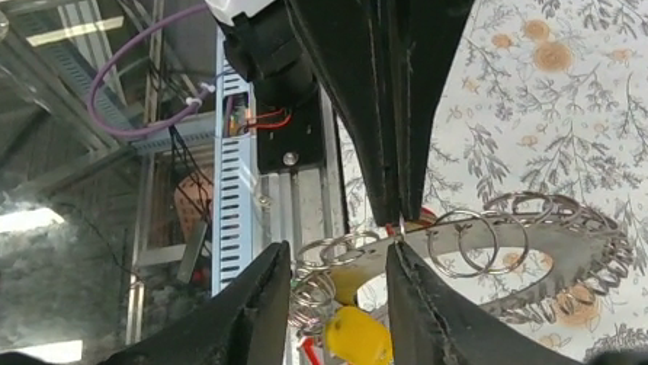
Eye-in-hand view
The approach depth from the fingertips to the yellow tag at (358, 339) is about 1.9 cm.
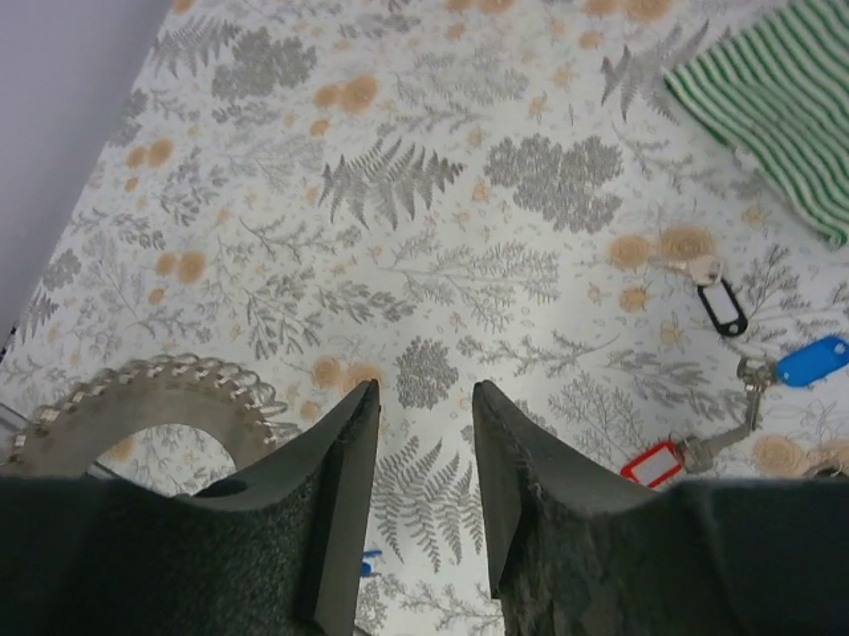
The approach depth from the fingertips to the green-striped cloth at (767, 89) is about 30.8 cm.
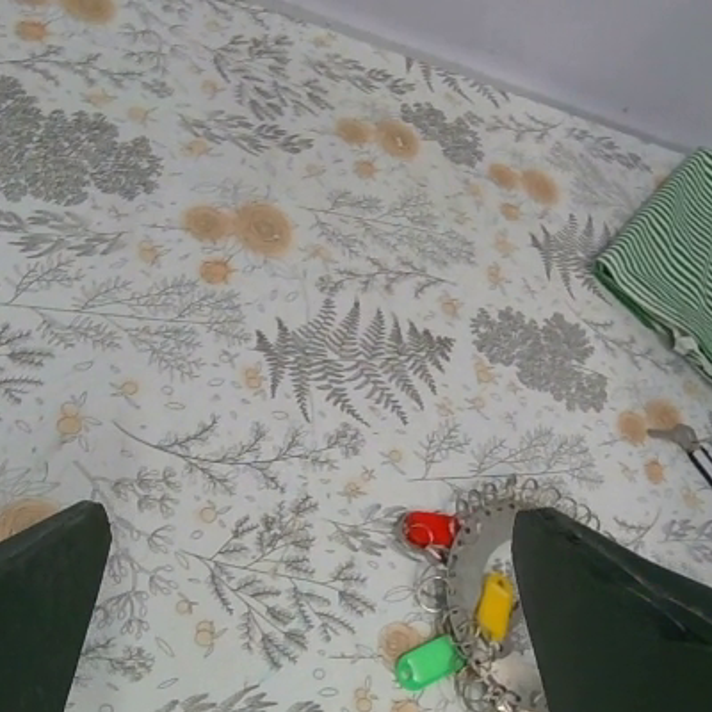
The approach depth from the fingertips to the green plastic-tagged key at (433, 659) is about 8.1 cm.
